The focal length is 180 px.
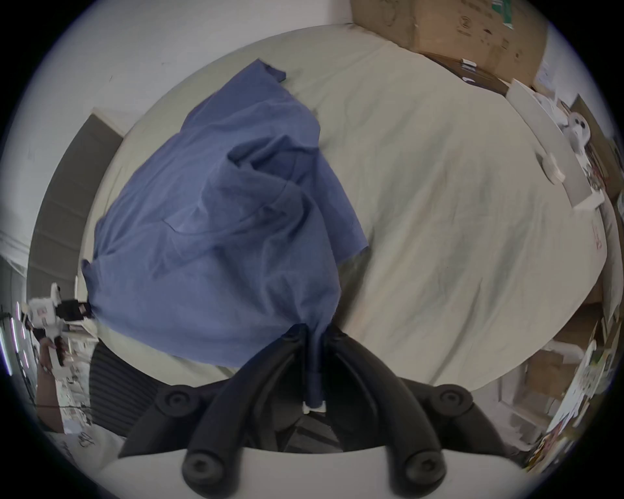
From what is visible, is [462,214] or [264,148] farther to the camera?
[264,148]

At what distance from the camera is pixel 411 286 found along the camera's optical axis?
11.7 centimetres

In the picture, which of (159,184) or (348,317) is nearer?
(348,317)

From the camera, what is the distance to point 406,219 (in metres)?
0.126

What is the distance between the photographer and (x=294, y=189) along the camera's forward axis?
0.151 meters

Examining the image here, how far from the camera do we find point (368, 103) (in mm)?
164

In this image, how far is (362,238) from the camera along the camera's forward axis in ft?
0.437

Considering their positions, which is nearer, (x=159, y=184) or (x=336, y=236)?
(x=336, y=236)

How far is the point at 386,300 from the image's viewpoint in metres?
0.118

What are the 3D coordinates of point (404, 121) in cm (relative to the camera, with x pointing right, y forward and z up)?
(9.9, 14.9, 13.7)

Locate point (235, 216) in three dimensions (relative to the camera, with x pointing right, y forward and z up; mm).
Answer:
(-71, 159, 31)

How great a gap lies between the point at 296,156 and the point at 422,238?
136 mm

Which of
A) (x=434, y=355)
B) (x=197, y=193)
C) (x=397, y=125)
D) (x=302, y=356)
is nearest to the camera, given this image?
(x=302, y=356)

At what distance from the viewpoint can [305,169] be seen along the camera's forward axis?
163mm

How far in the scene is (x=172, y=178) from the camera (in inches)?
7.79

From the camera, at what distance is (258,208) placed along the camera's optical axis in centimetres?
15.7

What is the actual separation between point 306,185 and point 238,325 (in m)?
0.137

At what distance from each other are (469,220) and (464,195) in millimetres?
22

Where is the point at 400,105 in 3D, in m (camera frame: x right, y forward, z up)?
(0.104, 0.156, 0.169)

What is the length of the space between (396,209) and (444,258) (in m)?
0.054

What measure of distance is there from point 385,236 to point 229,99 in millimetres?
302

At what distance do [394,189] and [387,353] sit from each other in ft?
0.416

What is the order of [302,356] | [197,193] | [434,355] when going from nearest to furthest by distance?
[302,356], [434,355], [197,193]
